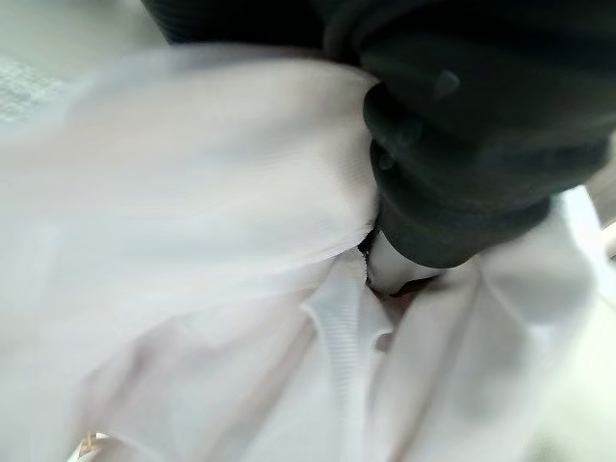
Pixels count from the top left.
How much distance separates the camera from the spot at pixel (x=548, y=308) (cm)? approximately 9.6cm
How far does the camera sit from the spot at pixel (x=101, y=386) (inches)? approximately 4.5in
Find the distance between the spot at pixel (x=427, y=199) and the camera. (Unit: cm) approximately 8.0cm
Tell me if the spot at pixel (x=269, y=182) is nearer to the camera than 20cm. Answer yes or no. yes
